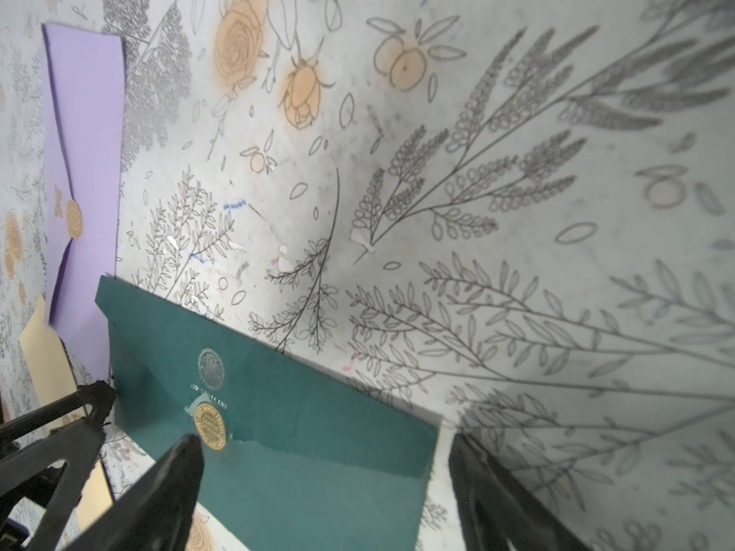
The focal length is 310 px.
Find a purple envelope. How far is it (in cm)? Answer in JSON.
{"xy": [83, 70], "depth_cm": 18.7}
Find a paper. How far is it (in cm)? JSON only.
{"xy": [41, 343], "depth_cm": 30.0}
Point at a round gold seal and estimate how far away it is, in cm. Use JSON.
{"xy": [209, 419], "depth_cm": 16.4}
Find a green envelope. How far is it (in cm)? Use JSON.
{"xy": [316, 479], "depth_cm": 12.9}
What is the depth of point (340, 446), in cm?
12.0
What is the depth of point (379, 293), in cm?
10.5
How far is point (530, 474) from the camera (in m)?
0.09
